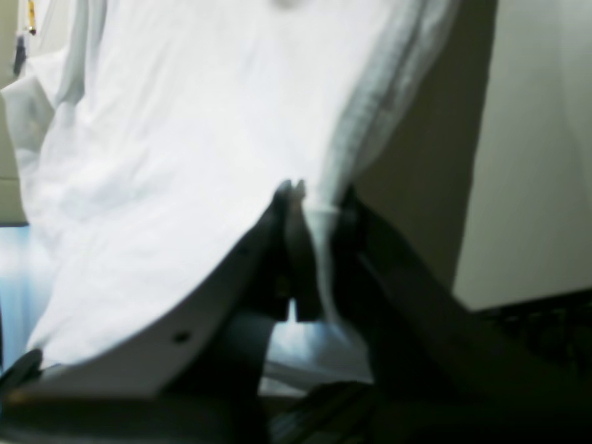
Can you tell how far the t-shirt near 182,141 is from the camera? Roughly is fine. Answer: 0.26 m
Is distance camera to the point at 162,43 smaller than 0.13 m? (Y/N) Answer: N
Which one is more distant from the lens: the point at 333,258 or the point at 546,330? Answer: the point at 546,330
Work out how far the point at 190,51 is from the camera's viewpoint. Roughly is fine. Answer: 0.25 m
